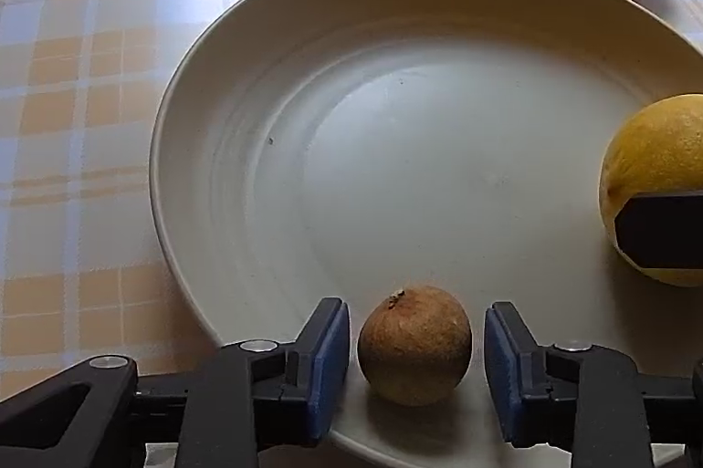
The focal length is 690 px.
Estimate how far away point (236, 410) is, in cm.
8.3
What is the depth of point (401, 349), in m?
0.14
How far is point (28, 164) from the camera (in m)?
0.20
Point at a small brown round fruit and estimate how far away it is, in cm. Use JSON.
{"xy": [413, 346], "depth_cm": 13.8}
